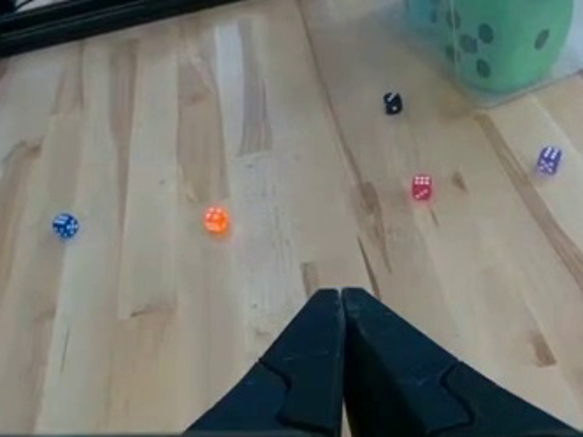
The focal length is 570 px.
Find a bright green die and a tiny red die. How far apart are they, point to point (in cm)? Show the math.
Bright green die: pixel (506, 23), depth: about 42.6 cm
Tiny red die: pixel (422, 183), depth: about 42.1 cm
Gap across the image: about 13.6 cm
Depth gap = 42.6 - 42.1 = 0.5 cm
Straight-line distance = sqrt(gap across the image^2 + depth gap^2) = sqrt(13.6^2 + 0.5^2) = 13.6 cm
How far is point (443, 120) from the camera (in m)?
0.47
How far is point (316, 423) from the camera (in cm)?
6.0
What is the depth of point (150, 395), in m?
0.35
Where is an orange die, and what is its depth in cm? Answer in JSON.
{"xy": [215, 214], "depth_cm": 43.6}
